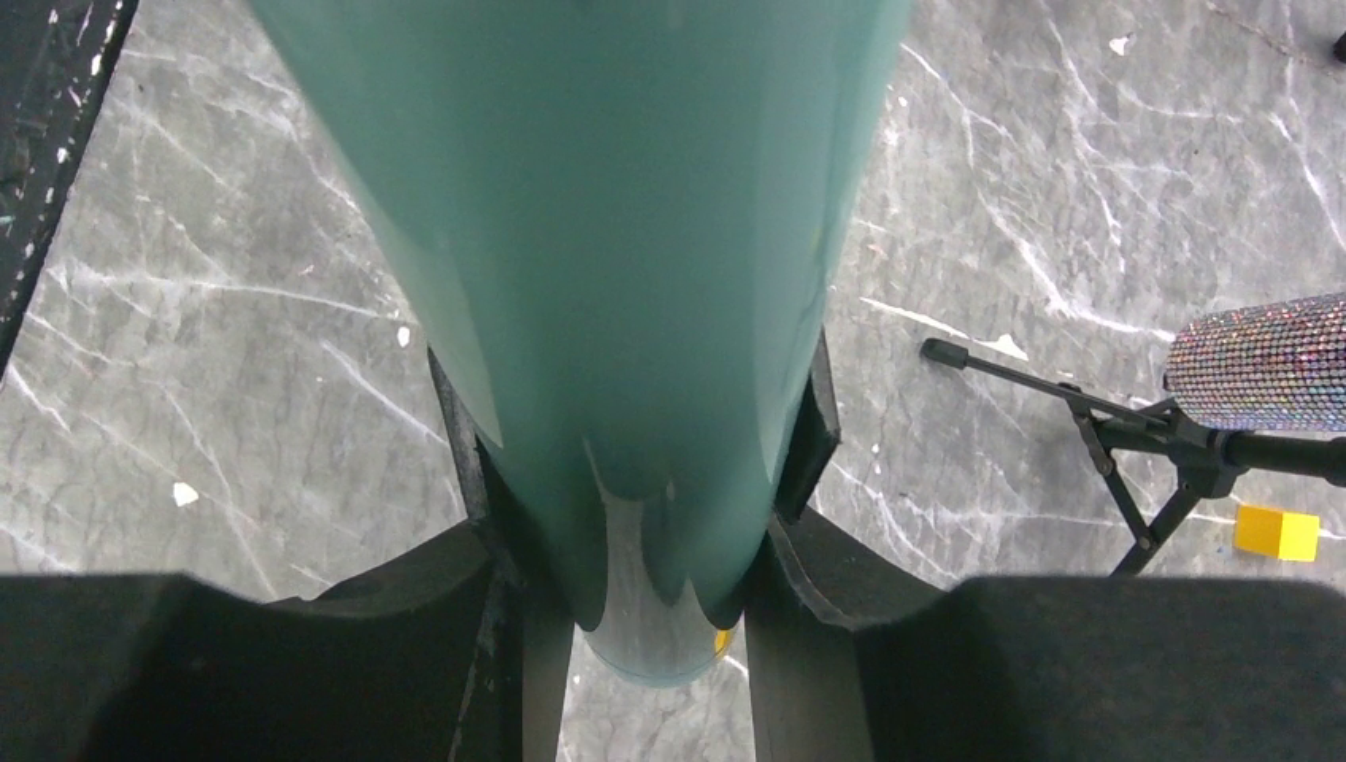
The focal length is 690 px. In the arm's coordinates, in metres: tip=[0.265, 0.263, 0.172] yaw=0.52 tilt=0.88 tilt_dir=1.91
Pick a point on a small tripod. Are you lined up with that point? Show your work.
Small tripod: pixel (1213, 453)
Spot straight below the gripper: (593, 415)
Offset right in the image ≈ 0.250 m
Offset up in the image ≈ -0.014 m
Image right, in the arm's axes = (cos(yaw), sin(yaw)) = (cos(0.52), sin(0.52)) = (0.868, 0.497)
Image up, in the arm's axes = (-sin(yaw), cos(yaw)) = (-0.497, 0.868)
Move = offset right × image right + offset up × image up = 0.250 × (0.868, 0.497) + (-0.014) × (-0.497, 0.868) = (0.224, 0.112) m
New position = tip + move = (0.265, 0.263) + (0.224, 0.112) = (0.489, 0.375) m
Distance to move = √(0.224² + 0.112²) = 0.250 m
Lined up (within 0.02 m)? 0.250 ≥ 0.02, so no
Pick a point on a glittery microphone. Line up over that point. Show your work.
Glittery microphone: pixel (1254, 377)
Spot straight below the gripper: (593, 415)
Offset right in the image ≈ 0.178 m
Offset up in the image ≈ 0.019 m
Image right, in the arm's axes = (cos(yaw), sin(yaw)) = (cos(0.52), sin(0.52)) = (0.868, 0.497)
Image up, in the arm's axes = (-sin(yaw), cos(yaw)) = (-0.497, 0.868)
Move = offset right × image right + offset up × image up = 0.178 × (0.868, 0.497) + 0.019 × (-0.497, 0.868) = (0.145, 0.105) m
New position = tip + move = (0.265, 0.263) + (0.145, 0.105) = (0.410, 0.368) m
Distance to move = √(0.145² + 0.105²) = 0.179 m
Lined up already (within 0.02 m)? 0.179 ≥ 0.02, so no
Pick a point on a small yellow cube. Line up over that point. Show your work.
Small yellow cube: pixel (1273, 532)
Spot straight below the gripper: (593, 415)
Offset right in the image ≈ 0.371 m
Offset up in the image ≈ -0.068 m
Image right, in the arm's axes = (cos(yaw), sin(yaw)) = (cos(0.52), sin(0.52)) = (0.868, 0.497)
Image up, in the arm's axes = (-sin(yaw), cos(yaw)) = (-0.497, 0.868)
Move = offset right × image right + offset up × image up = 0.371 × (0.868, 0.497) + (-0.068) × (-0.497, 0.868) = (0.356, 0.125) m
New position = tip + move = (0.265, 0.263) + (0.356, 0.125) = (0.621, 0.388) m
Distance to move = √(0.356² + 0.125²) = 0.377 m
Lined up already (within 0.02 m)? 0.377 ≥ 0.02, so no
